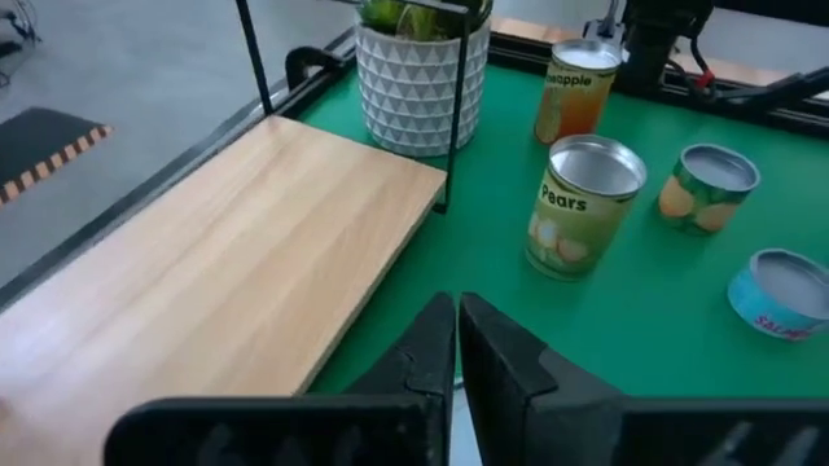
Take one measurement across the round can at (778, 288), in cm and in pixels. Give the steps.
Physical size ≈ 7.1 cm
Endpoints: (778, 249), (778, 337)
Apparent size = 337 − 249 = 88 px
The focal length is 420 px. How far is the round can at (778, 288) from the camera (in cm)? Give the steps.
Distance from the camera = focal length × physical size / apparent size = 420 × 7.1 / 88 = 33.9 cm
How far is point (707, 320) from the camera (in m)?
0.327
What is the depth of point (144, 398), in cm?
23.1
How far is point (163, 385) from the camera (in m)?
0.236
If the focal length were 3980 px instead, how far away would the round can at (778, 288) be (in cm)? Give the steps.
Distance from the camera = focal length × physical size / apparent size = 3980 × 7.1 / 88 = 321.1 cm
